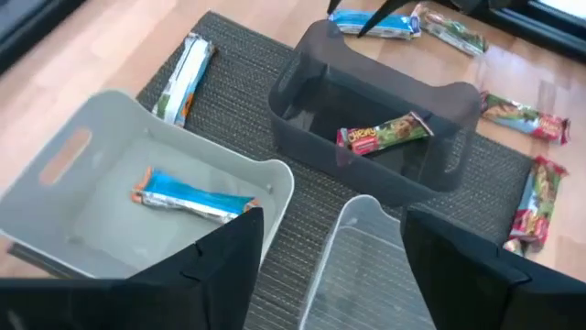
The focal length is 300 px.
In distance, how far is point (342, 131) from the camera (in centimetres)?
35.2

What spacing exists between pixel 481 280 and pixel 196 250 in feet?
0.208

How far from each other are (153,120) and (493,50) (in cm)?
49.0

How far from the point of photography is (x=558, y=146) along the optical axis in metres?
0.402

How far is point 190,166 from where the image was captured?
312mm

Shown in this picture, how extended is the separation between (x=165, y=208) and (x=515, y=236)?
382mm

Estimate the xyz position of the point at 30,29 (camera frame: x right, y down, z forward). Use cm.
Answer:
(-31.8, -16.5, 35.2)

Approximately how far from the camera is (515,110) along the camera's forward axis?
387mm

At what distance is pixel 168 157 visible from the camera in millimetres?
314

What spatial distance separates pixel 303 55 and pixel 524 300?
320mm

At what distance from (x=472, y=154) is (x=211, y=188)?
1.019 feet

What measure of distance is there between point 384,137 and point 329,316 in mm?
206

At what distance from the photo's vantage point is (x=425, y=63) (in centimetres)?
42.7

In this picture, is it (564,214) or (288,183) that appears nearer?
(288,183)

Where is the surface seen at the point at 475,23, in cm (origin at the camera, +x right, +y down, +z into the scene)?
(28.6, -22.9, 46.6)

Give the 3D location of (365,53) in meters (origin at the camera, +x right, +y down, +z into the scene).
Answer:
(0.100, -0.163, 0.422)

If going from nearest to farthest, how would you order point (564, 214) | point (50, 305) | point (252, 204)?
point (50, 305) < point (252, 204) < point (564, 214)

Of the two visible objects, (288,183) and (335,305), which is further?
(335,305)

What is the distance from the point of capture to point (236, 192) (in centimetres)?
30.8

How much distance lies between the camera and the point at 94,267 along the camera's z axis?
9.57 inches

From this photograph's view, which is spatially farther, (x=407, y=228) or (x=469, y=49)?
(x=469, y=49)

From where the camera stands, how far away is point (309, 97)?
1.260ft

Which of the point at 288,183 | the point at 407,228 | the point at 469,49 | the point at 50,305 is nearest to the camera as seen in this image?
the point at 50,305
